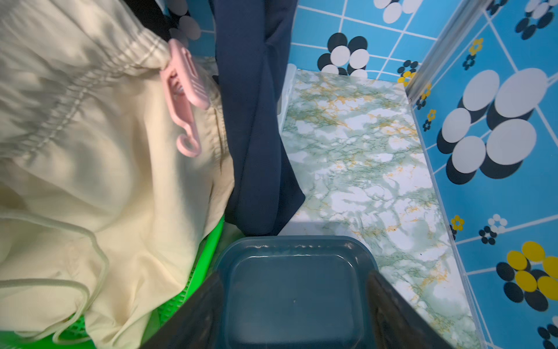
| the pink clothespin range from camera | 120 millimeters |
| the navy fabric at (x=252, y=23) gripper-relative location | left 24 millimeters, up 110 millimeters, forward 81 millimeters |
| the pink clothespin offset from gripper (L/R) | left 67 millimeters |
